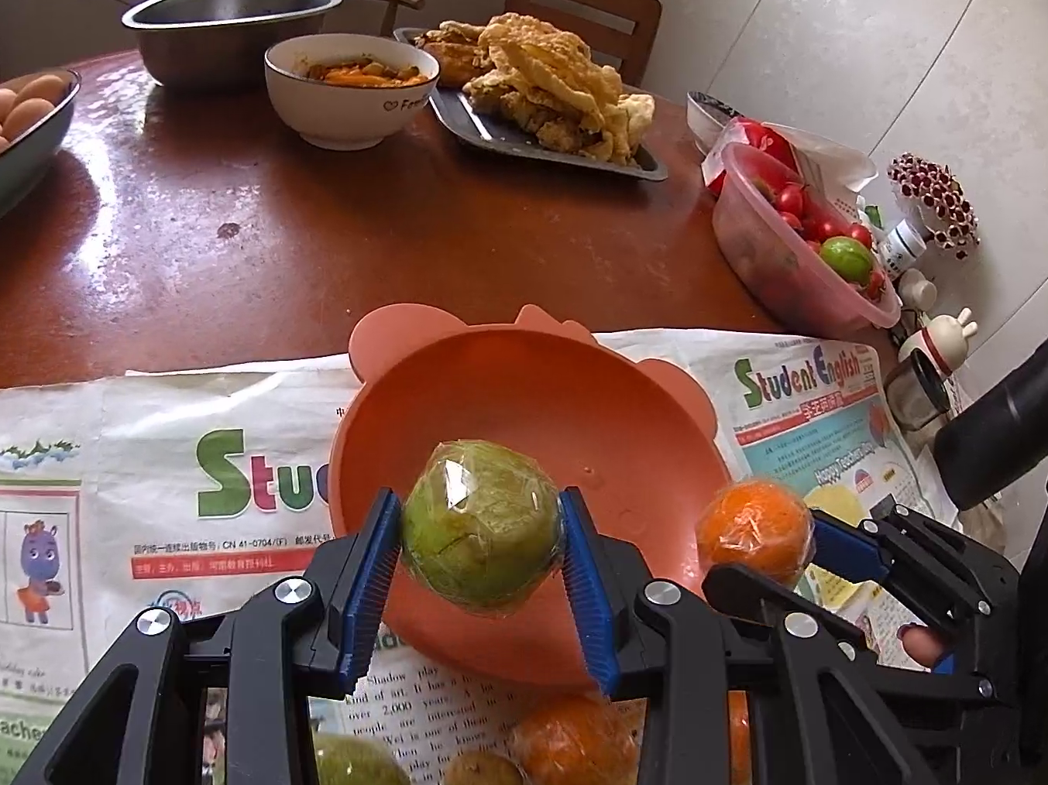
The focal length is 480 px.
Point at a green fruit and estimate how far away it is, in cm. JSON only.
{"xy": [482, 524], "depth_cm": 9.5}
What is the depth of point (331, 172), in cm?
25.9
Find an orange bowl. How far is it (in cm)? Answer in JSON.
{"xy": [623, 430], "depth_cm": 19.9}
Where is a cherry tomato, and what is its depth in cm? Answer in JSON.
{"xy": [792, 203], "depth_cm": 34.2}
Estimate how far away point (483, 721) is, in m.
0.129
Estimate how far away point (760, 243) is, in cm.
29.3
